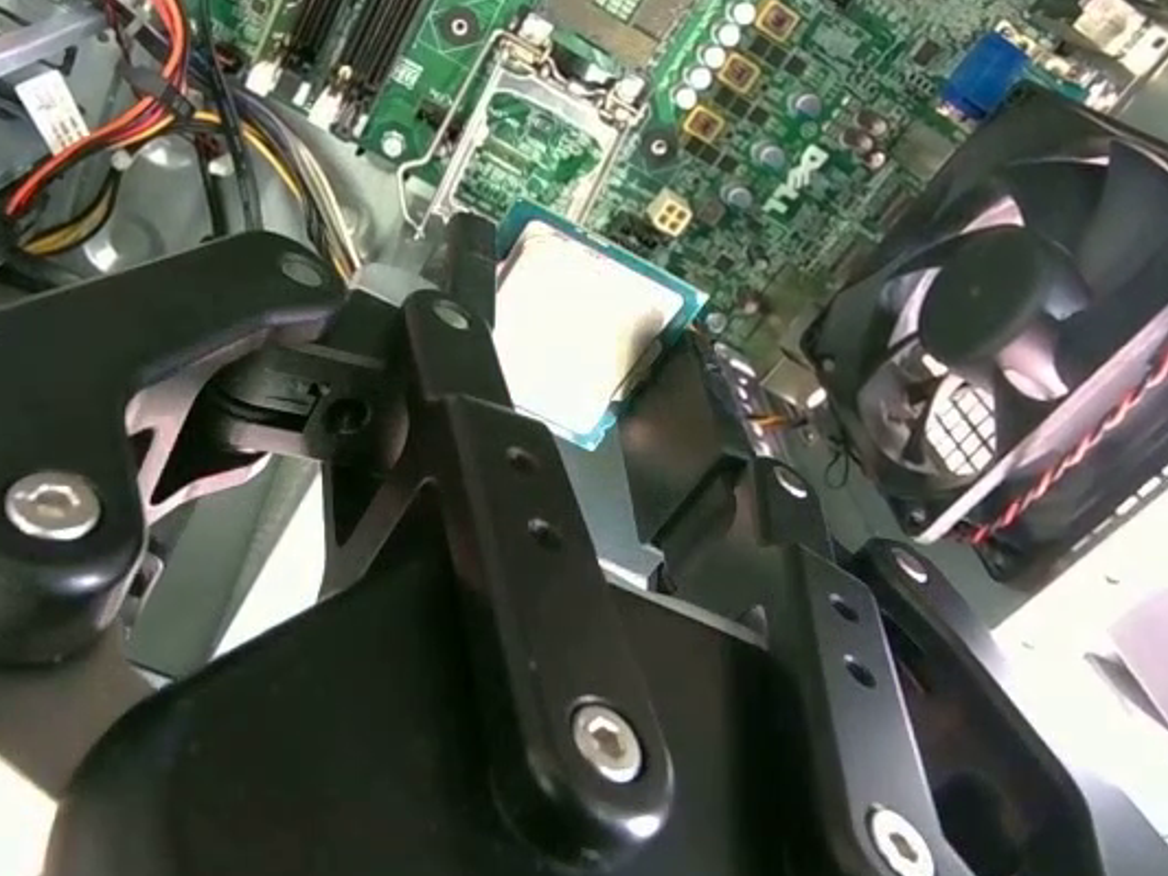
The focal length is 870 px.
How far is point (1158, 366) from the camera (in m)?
0.16
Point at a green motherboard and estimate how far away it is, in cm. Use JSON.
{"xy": [785, 3], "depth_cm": 26.3}
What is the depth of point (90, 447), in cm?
7.1
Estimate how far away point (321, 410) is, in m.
0.11
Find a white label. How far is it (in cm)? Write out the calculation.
Pixel: (44, 95)
Edge pixels: (36, 77), (69, 144)
Size in the image = sqrt((69 - 36)^2 + (144 - 77)^2) = 75 px
True size ≈ 2.0 cm
Distance = focal length * true size / size in the image = 870 * 2.0 / 75 = 23.2 cm
